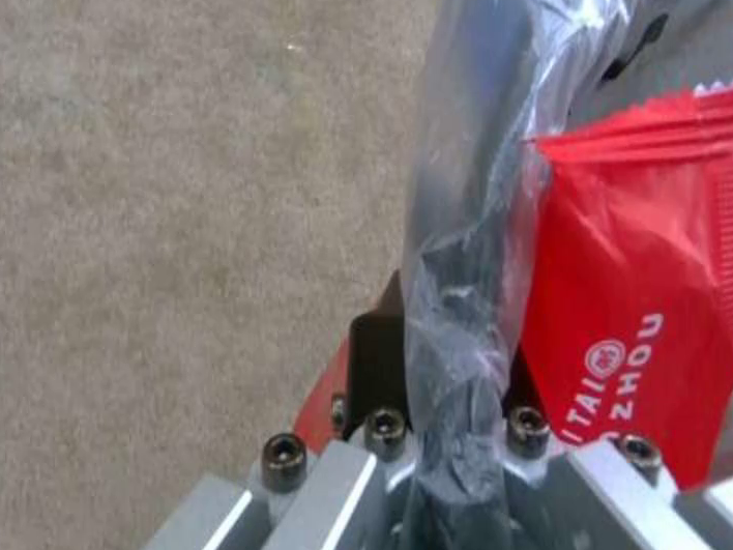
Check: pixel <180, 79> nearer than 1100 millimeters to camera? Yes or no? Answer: yes
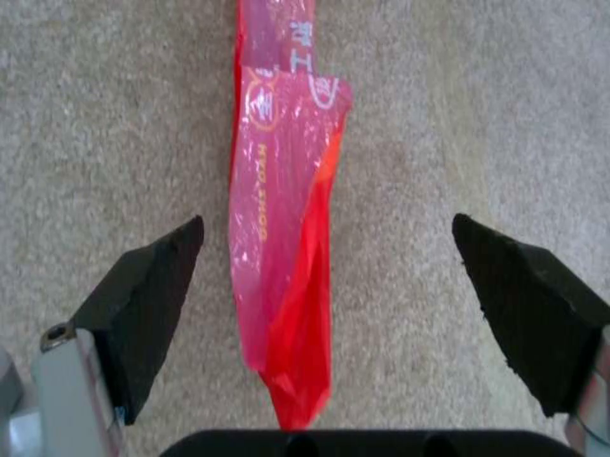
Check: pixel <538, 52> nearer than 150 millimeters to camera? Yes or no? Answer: no
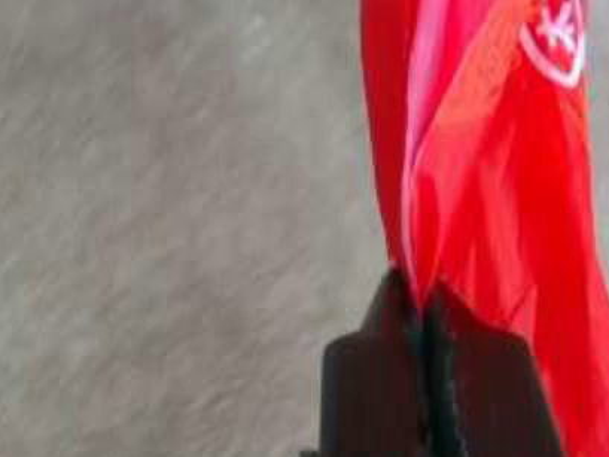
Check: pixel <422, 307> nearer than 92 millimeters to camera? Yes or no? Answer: no
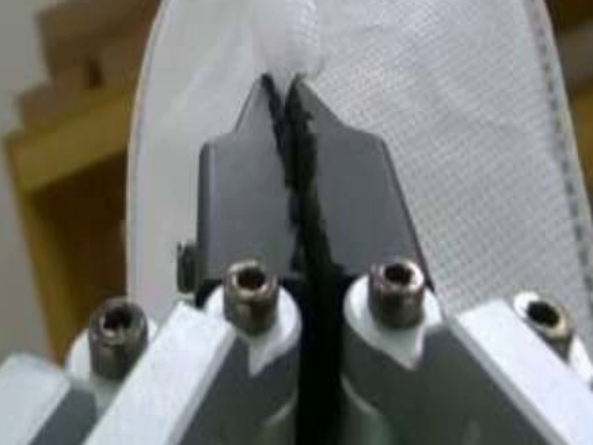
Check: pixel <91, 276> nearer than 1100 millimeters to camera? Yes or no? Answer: no
